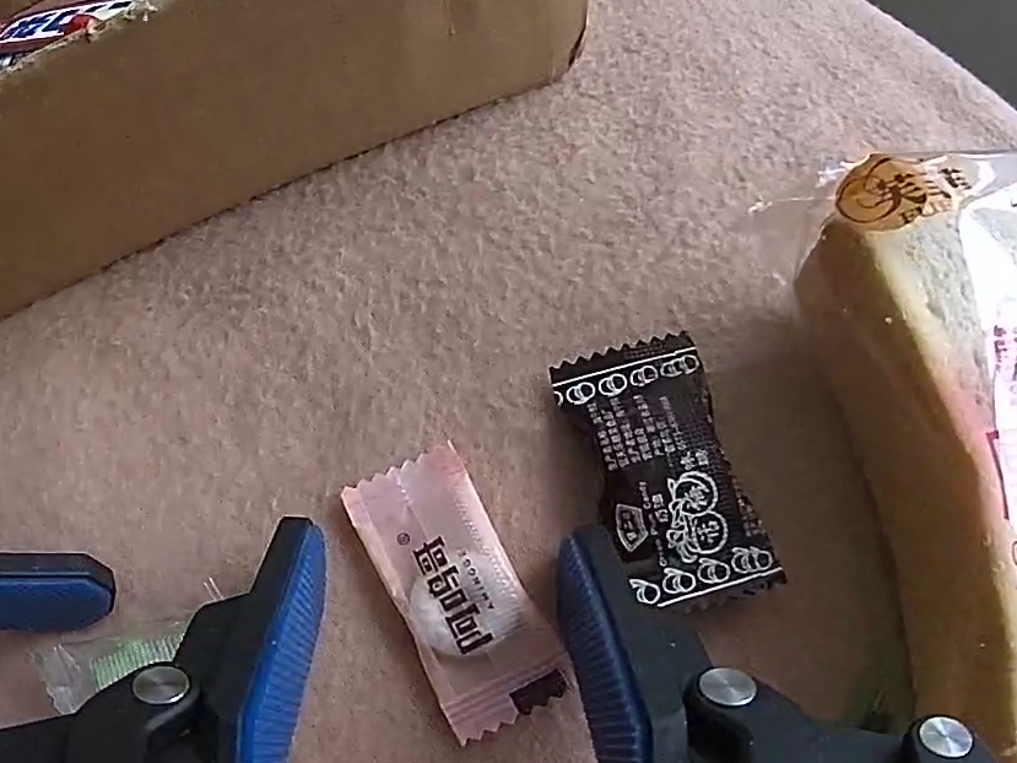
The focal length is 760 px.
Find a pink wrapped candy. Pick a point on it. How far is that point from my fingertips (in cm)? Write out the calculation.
Where the fingertips would meet: at (438, 558), depth ≈ 12.9 cm
Pink wrapped candy: at (452, 605), depth ≈ 12.0 cm
Ahead = object depth - fingertip depth = 12.0 - 12.9 = -0.9 cm
Right of the fingertips ≈ 0.2 cm
Down from the fingertips ≈ 0.6 cm
Straight-line distance = √(ahead² + right² + down²) = √((-0.9)² + 0.2² + 0.6²) = 1.1 cm
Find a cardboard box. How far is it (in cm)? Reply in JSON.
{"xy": [182, 190], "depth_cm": 15.6}
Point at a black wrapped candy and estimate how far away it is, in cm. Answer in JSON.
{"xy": [664, 483], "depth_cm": 11.8}
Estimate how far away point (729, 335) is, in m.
0.139
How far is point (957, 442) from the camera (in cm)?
8.9
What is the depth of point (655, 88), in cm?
17.3
